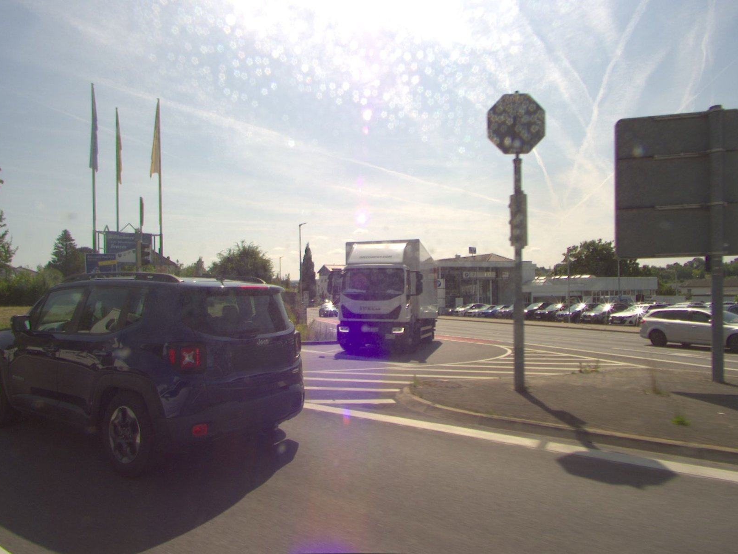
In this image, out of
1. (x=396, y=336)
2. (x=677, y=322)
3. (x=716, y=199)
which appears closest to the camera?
(x=716, y=199)

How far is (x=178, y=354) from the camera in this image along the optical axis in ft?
10.8

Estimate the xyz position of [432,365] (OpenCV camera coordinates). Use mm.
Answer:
(1587, 2141, 11377)

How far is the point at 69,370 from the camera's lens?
3945mm

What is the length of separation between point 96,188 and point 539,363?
22235 millimetres

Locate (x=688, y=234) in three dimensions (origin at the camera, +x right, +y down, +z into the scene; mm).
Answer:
(6441, -815, 9458)

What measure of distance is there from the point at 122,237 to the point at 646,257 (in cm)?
2340

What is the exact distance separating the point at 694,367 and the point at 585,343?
760 centimetres

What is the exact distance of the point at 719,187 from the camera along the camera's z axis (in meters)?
9.06

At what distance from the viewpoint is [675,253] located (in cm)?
945

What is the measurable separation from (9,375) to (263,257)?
117ft

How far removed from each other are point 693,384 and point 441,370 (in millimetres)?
4785

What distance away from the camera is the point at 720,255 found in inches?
356

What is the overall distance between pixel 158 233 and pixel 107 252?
279 centimetres

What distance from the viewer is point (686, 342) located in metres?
17.6

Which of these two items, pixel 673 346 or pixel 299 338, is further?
pixel 673 346

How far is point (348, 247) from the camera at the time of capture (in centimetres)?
1557

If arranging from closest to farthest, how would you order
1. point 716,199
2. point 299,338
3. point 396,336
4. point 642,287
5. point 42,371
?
point 299,338 → point 42,371 → point 716,199 → point 396,336 → point 642,287

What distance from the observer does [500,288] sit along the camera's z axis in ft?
228

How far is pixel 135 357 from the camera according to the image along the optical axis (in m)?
3.53

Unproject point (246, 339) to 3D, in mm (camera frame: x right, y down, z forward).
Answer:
(-945, 462, 3427)

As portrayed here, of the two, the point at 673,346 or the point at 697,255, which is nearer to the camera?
the point at 697,255

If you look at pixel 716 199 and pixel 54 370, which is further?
pixel 716 199
